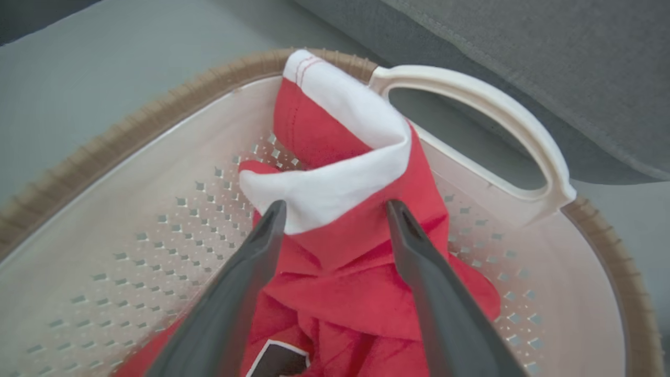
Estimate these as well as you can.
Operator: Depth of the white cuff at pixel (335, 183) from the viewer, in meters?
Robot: 0.108 m.
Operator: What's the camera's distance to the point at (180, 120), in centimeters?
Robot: 11.3 cm.
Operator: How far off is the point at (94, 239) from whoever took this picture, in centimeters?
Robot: 10.7 cm.
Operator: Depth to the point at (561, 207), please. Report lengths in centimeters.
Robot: 12.8 cm.
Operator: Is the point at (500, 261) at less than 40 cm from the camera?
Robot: Yep.
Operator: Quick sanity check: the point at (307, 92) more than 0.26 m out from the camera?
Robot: Nope.
